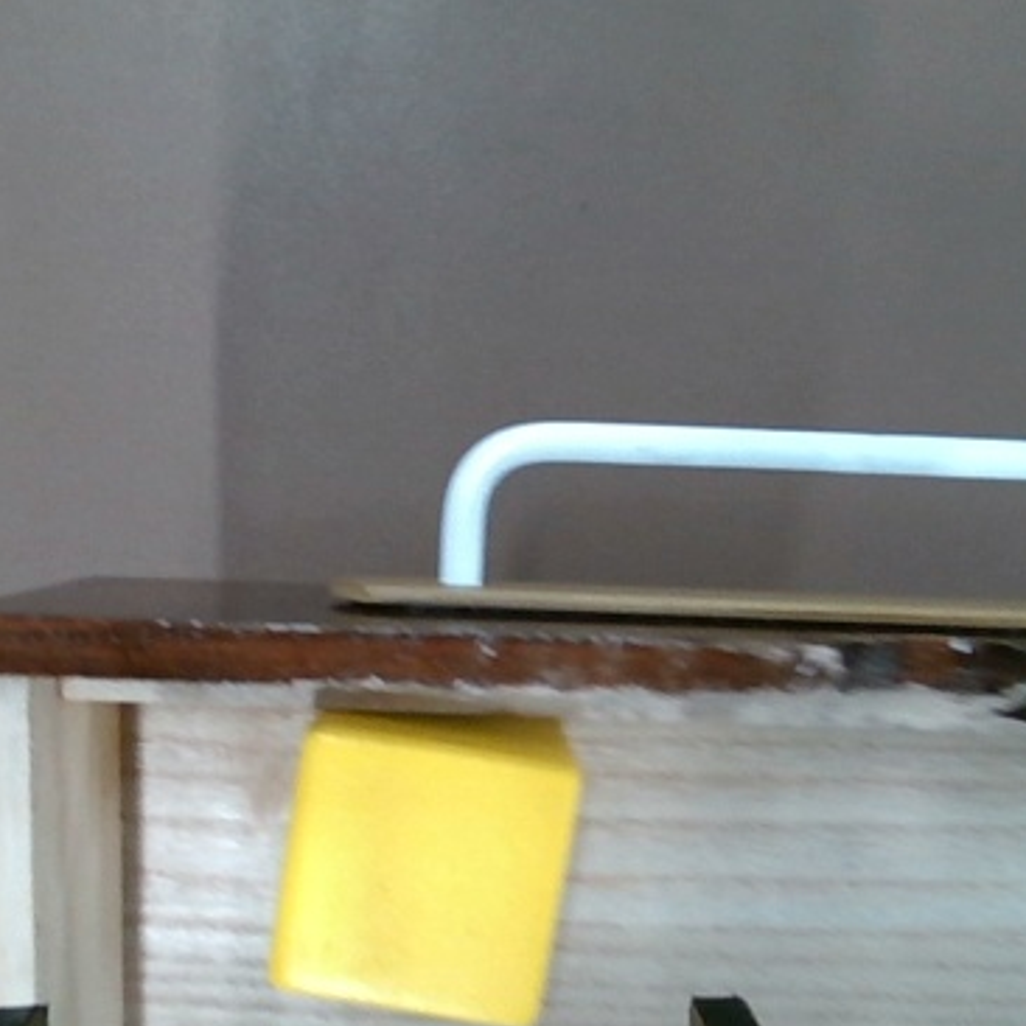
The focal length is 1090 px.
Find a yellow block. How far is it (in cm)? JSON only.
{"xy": [433, 819], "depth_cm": 17.9}
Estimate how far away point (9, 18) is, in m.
0.298
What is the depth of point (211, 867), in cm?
23.0
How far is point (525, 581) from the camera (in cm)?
33.4
